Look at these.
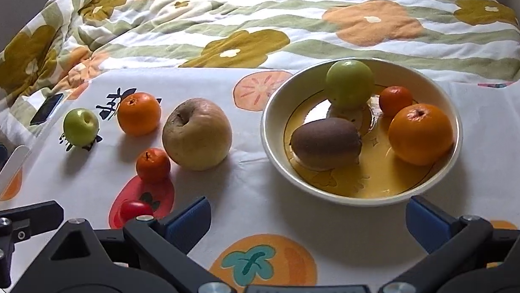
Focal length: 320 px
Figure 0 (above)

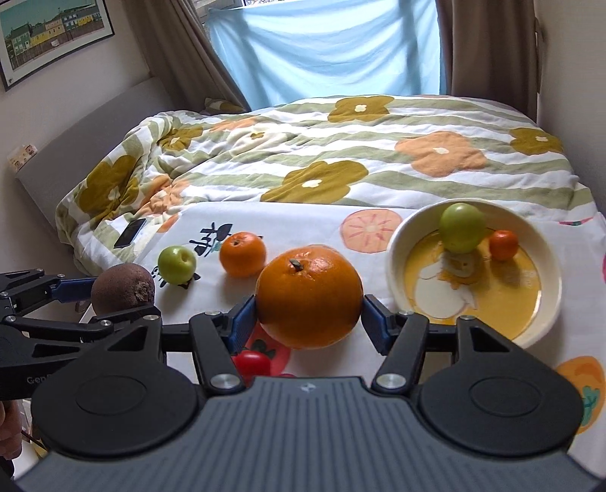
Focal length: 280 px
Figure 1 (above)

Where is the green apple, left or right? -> Right
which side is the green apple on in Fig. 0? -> Left
